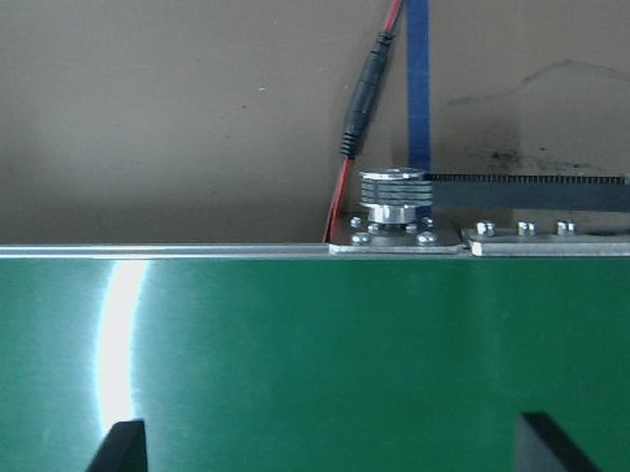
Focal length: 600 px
**Question:** Would you say the spot at (536, 7) sits under 0.16 metres away from the camera?
**Answer:** No

**Question:** What depth does the camera see the spot at (488, 462) at? (in metres)
**Answer:** 0.242 metres or so.

**Question:** How far does the spot at (535, 306) sit from the spot at (536, 7)? (in metres)
**Answer:** The distance is about 0.134 metres.

